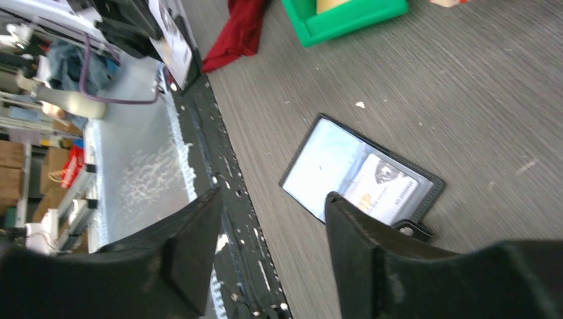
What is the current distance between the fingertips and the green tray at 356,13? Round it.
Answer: ~24 centimeters.
